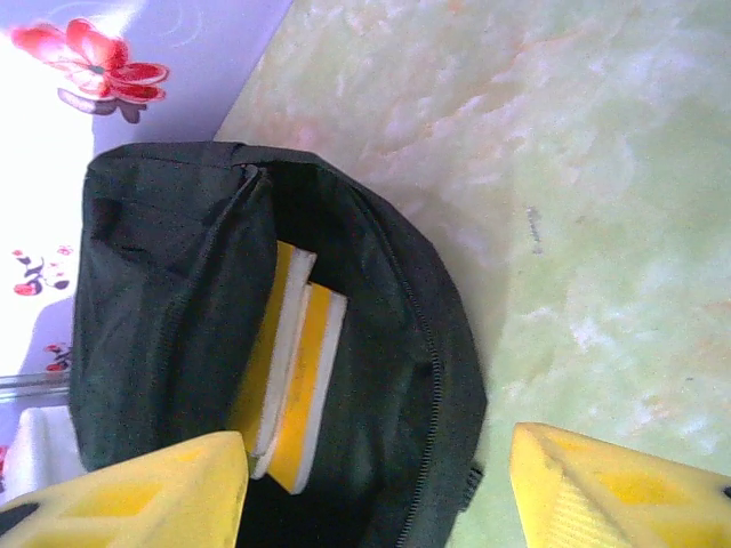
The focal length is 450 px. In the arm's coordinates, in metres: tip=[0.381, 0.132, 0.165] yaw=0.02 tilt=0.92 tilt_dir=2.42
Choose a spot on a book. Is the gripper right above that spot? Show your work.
Book: at (288, 459)
Where the gripper would land: (610, 382)
Error right in the picture ≈ -0.192 m
Error up in the picture ≈ -0.058 m
Picture right, in the arm's axes = (cos(yaw), sin(yaw)) = (cos(0.02), sin(0.02)) = (1.000, 0.020)
Picture up, in the arm's axes = (-sin(yaw), cos(yaw)) = (-0.020, 1.000)
Move = error right × picture right + error up × picture up = -0.192 × (1.000, 0.020) + (-0.058) × (-0.020, 1.000) = (-0.191, -0.062) m
Goal = tip + move = (0.381, 0.132) + (-0.191, -0.062) = (0.190, 0.070) m
Distance to move = √((-0.191)² + (-0.062)²) = 0.201 m
Lined up (within 0.02 m)? 0.201 ≥ 0.02, so no
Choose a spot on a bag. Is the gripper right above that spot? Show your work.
Bag: at (186, 219)
Where the gripper would land: (610, 382)
Error right in the picture ≈ -0.230 m
Error up in the picture ≈ 0.105 m
Picture right, in the arm's axes = (cos(yaw), sin(yaw)) = (cos(0.02), sin(0.02)) = (1.000, 0.020)
Picture up, in the arm's axes = (-sin(yaw), cos(yaw)) = (-0.020, 1.000)
Move = error right × picture right + error up × picture up = -0.230 × (1.000, 0.020) + 0.105 × (-0.020, 1.000) = (-0.232, 0.100) m
Goal = tip + move = (0.381, 0.132) + (-0.232, 0.100) = (0.149, 0.232) m
Distance to move = √((-0.232)² + 0.100²) = 0.253 m
Lined up (within 0.02 m)? 0.253 ≥ 0.02, so no
